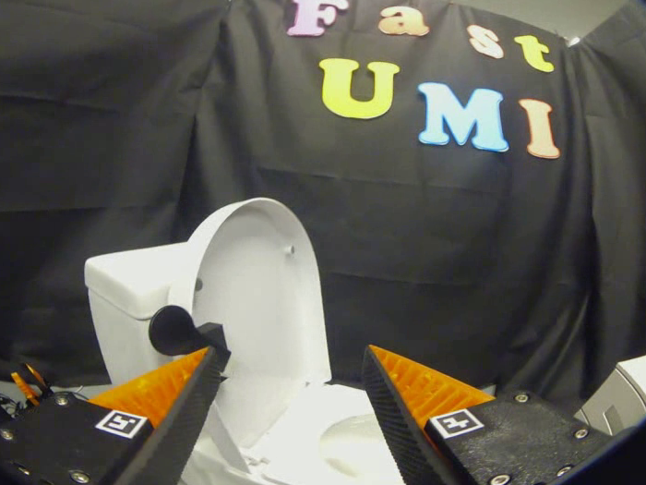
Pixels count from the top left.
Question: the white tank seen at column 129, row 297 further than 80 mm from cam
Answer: Yes.

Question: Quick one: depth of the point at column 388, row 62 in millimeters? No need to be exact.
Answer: 1060

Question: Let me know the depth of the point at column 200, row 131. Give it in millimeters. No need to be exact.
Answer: 979

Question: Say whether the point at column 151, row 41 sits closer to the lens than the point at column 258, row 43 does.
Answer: Yes.

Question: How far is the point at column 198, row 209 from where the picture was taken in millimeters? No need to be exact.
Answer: 997

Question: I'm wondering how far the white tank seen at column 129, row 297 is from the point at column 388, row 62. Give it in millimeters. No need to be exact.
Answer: 1340

